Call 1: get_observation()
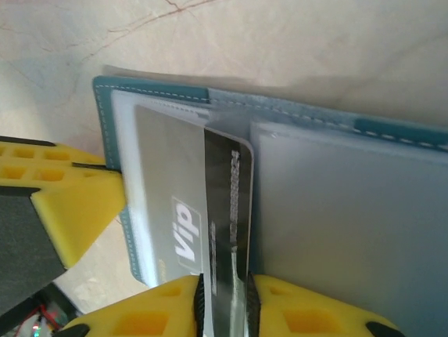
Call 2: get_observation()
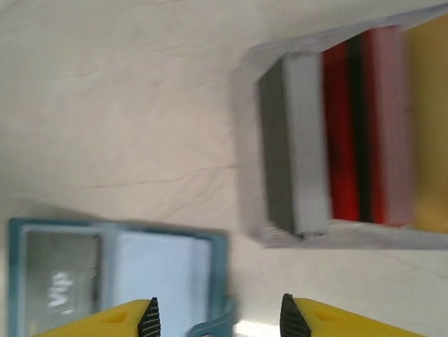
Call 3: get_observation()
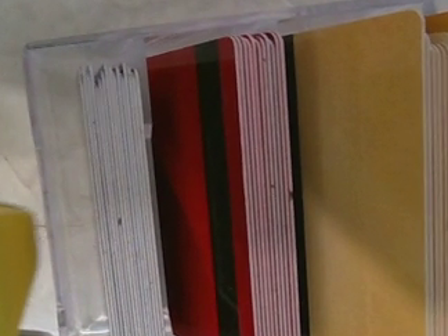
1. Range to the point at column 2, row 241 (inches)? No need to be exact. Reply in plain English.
From the lens, the point at column 2, row 241 is about 4 inches away.
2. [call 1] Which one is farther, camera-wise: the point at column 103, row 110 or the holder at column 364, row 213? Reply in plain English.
As for the point at column 103, row 110 and the holder at column 364, row 213, the farther away is the point at column 103, row 110.
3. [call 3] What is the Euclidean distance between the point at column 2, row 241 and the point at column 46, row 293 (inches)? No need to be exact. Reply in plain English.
The point at column 2, row 241 and the point at column 46, row 293 sit about 4 inches from each other.
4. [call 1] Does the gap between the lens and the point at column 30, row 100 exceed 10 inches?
no
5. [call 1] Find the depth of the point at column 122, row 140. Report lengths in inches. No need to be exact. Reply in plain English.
The depth at the point at column 122, row 140 is 5 inches.
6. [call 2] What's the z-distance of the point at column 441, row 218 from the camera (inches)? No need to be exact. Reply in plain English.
The camera's distance to the point at column 441, row 218 comes out to 6 inches.
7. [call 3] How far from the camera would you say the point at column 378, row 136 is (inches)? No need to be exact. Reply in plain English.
The depth of the point at column 378, row 136 is 5 inches.
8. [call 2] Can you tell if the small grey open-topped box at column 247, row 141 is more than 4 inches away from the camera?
yes
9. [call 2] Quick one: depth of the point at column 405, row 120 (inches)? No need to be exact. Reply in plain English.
Seen from the camera, the point at column 405, row 120 lies at a depth of 6 inches.
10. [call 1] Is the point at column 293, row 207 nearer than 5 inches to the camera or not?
yes
